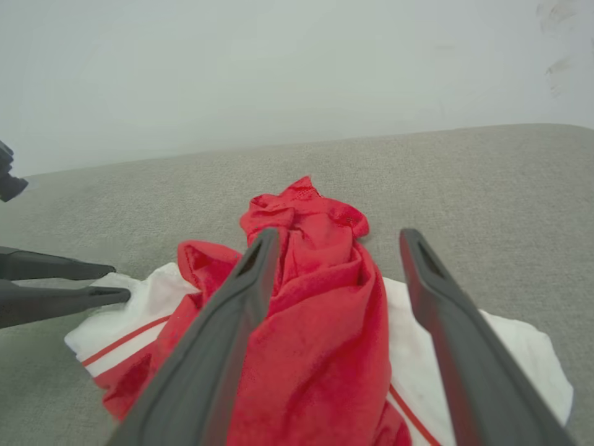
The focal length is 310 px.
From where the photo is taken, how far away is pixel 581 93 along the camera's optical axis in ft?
1.57

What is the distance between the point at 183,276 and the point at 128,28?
54.4 cm

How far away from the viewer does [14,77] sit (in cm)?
64.6

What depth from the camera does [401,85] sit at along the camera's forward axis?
532 mm

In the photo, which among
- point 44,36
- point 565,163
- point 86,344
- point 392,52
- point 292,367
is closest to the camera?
point 292,367

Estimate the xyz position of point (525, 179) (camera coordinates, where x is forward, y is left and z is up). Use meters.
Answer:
(0.283, -0.235, 0.045)

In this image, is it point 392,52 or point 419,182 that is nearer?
point 419,182

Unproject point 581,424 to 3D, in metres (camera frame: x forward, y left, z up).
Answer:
(0.140, -0.154, -0.111)

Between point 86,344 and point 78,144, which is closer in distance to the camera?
point 86,344

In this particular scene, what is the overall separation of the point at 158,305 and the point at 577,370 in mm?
263

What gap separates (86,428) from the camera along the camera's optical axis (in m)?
0.20

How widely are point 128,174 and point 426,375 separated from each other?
477 millimetres

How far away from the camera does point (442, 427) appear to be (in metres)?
0.15

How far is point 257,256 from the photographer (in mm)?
95

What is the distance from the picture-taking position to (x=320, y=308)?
0.16 meters

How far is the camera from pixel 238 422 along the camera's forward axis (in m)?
0.13

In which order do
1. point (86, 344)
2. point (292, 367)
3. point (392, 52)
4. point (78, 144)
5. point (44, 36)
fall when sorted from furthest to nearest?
point (78, 144)
point (44, 36)
point (392, 52)
point (86, 344)
point (292, 367)

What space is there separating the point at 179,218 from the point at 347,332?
9.81 inches

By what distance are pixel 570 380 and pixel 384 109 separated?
51.8 centimetres

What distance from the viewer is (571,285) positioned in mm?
192

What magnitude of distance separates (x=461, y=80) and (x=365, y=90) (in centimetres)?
17.3

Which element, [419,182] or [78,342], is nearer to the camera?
[78,342]

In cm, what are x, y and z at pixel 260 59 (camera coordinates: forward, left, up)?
(54.7, 6.5, 29.3)
